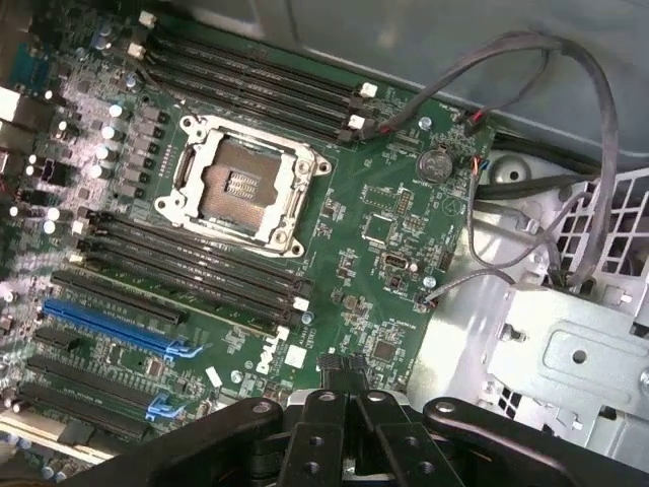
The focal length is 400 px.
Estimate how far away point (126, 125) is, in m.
0.263
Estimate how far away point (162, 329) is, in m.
0.267
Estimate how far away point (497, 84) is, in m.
0.216
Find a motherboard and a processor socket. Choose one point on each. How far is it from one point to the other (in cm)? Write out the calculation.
Motherboard: at (208, 237), depth ≈ 26.0 cm
Processor socket: at (241, 178), depth ≈ 25.9 cm
Gap across the image ≈ 4.5 cm
Depth gap = 26.0 − 25.9 = 0.1 cm
Distance = √(gap across the image² + depth gap²) = √(4.5² + 0.1²) = 4.5 cm
